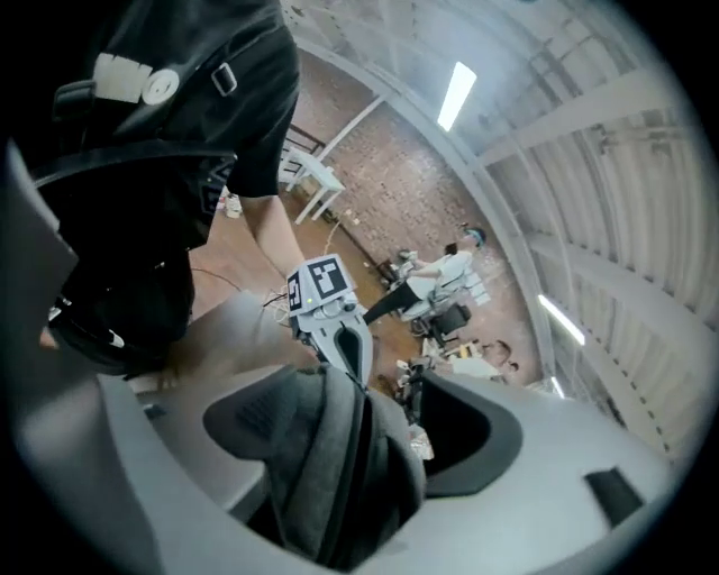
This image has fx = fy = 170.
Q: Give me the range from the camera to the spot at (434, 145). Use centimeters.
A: Estimated at 227.2 centimeters.
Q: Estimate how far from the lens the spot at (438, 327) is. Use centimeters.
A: Somewhere near 315.5 centimeters.
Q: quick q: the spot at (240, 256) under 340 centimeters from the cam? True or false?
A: True
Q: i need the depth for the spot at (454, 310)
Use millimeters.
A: Looks like 3045 millimeters.
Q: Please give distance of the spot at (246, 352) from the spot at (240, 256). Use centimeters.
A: It's about 134.4 centimeters.
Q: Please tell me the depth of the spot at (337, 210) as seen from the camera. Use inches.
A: Depth: 127.4 inches.
